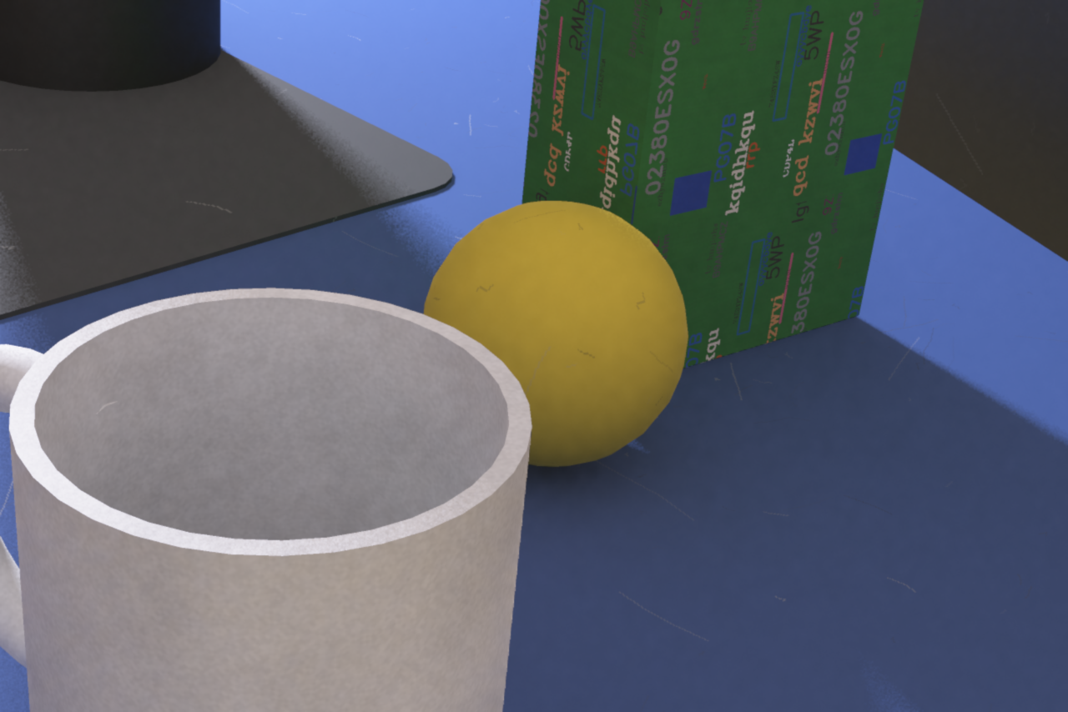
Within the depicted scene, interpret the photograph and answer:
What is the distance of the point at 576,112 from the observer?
38.1cm

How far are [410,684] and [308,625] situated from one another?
19 mm

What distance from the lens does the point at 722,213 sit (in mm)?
391

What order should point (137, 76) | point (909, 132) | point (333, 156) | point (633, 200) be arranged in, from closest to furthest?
1. point (633, 200)
2. point (333, 156)
3. point (137, 76)
4. point (909, 132)

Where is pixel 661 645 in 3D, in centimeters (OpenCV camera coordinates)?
(2.4, 5.4, 31.4)

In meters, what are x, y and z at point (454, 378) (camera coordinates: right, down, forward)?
(-0.011, 0.003, 0.241)

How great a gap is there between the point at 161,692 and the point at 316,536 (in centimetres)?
6.7

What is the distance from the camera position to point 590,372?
33.2 cm

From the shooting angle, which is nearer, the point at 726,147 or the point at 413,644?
the point at 413,644

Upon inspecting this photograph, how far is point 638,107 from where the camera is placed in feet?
1.192

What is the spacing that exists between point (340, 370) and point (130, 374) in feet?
0.101

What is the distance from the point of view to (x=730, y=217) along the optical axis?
0.393 metres

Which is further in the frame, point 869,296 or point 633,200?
point 869,296

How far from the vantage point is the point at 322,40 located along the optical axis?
0.599 m

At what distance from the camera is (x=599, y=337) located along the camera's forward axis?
331 millimetres

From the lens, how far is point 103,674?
0.670ft

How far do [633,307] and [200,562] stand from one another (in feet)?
0.521
